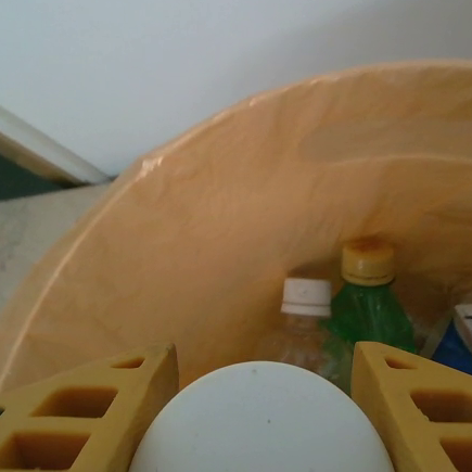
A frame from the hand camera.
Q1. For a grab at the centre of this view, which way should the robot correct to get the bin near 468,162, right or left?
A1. right

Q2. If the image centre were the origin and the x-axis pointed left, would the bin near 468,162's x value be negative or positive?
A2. negative

